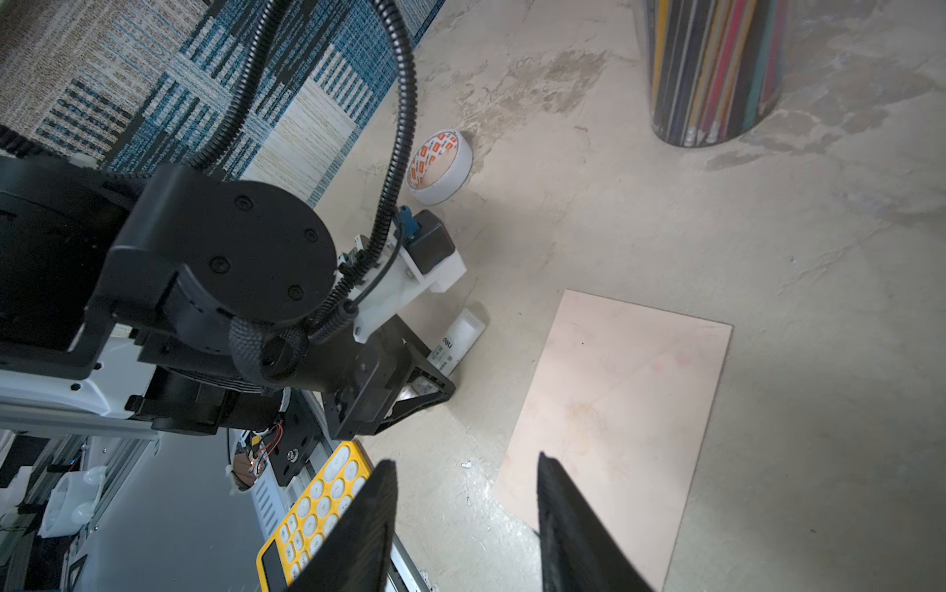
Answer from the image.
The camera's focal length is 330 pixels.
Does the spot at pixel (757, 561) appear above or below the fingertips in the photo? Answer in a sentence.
The spot at pixel (757, 561) appears below the fingertips in the photo.
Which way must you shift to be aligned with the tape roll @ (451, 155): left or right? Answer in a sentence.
To line up with the tape roll @ (451, 155), the gripper must shift left.
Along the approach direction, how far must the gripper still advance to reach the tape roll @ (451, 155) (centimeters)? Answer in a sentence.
The approach-axis offset between the TCP and the tape roll @ (451, 155) is 39.1 centimeters.
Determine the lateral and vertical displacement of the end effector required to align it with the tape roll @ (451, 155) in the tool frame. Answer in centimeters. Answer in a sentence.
To center the tape roll @ (451, 155) on the tool axis, the gripper moves 1.6 centimeters left and 4.2 centimeters up.
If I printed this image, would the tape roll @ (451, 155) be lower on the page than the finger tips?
No.
